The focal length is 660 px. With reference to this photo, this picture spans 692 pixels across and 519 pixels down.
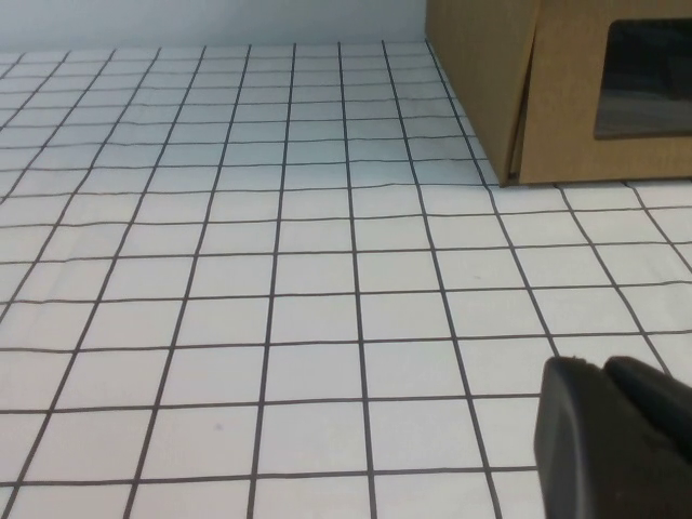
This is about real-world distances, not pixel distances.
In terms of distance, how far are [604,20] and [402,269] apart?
0.187 metres

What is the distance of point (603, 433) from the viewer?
90 millimetres

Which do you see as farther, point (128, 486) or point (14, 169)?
point (14, 169)

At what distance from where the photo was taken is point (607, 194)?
44.3 centimetres

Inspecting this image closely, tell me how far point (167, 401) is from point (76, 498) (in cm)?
5.6

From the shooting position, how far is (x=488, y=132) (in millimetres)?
482

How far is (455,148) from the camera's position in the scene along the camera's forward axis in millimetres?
502

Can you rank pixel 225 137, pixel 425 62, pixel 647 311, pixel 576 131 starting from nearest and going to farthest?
pixel 647 311
pixel 576 131
pixel 225 137
pixel 425 62

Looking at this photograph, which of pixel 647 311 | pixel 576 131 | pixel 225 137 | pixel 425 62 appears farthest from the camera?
pixel 425 62

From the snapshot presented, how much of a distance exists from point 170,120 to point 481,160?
25.8 centimetres

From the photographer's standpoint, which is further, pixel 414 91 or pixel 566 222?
pixel 414 91

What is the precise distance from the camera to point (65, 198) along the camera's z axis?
449 millimetres

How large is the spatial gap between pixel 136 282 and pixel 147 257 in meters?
0.024

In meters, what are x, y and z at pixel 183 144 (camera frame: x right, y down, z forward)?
(-0.128, -0.095, 0.513)

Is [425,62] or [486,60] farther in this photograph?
[425,62]

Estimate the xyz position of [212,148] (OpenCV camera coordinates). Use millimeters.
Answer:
(-104, -91, 507)

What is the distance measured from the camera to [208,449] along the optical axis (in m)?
0.279

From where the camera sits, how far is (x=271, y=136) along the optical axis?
0.523 metres

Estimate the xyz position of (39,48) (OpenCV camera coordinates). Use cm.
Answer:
(-32.3, -22.9, 69.5)

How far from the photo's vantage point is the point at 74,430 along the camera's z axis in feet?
0.947

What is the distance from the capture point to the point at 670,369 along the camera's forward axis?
1.028 feet

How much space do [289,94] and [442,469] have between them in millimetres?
412

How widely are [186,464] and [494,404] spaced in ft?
0.446
